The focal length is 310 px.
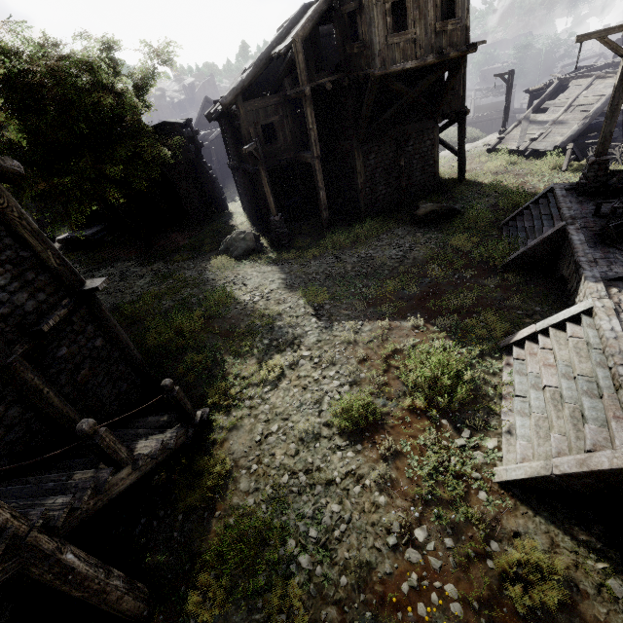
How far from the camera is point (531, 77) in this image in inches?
2119

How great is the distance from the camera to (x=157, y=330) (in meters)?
11.1

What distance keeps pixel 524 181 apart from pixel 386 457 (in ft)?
59.8

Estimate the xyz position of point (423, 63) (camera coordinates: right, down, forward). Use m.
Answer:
(4.71, -10.38, 13.05)

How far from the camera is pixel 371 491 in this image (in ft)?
20.2

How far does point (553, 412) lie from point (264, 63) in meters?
17.6

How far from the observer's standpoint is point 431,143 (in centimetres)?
1731

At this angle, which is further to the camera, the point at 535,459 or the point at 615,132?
the point at 615,132

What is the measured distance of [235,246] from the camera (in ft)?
53.5

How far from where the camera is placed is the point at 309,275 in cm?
1368

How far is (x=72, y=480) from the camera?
16.7ft

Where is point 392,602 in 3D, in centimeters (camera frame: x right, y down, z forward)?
(126, 449, 482)

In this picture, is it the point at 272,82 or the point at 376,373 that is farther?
the point at 272,82

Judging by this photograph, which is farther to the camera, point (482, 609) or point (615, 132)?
point (615, 132)

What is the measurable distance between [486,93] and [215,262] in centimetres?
4856

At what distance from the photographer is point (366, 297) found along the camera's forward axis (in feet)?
38.1

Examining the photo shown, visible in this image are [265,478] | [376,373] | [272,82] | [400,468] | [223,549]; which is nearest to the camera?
[223,549]

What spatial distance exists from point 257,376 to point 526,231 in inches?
443

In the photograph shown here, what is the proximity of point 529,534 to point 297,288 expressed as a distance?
10048mm

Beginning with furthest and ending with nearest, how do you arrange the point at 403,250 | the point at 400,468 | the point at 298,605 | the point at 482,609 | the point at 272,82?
the point at 272,82 > the point at 403,250 > the point at 400,468 > the point at 298,605 > the point at 482,609

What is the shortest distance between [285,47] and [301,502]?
54.1 feet

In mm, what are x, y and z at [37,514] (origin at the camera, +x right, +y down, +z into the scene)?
(-3486, 2582, 3963)

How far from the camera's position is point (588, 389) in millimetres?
5699
